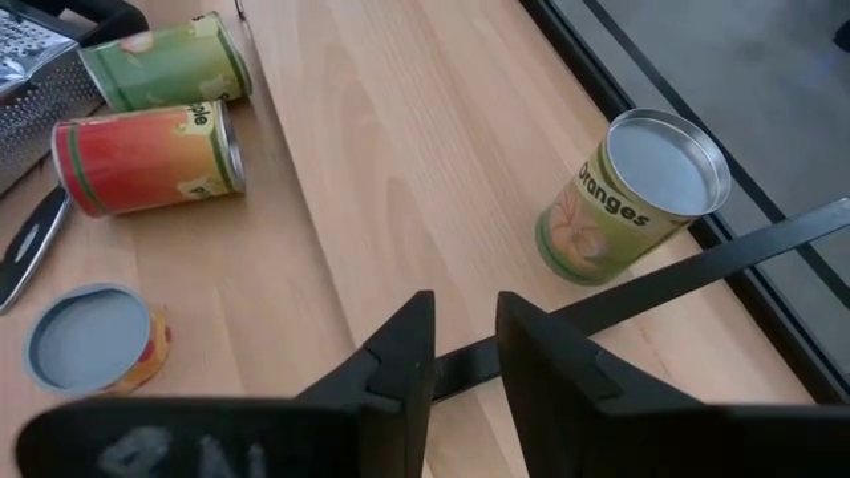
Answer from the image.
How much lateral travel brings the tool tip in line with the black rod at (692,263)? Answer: right: 8.5 cm
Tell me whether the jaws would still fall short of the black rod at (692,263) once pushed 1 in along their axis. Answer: yep
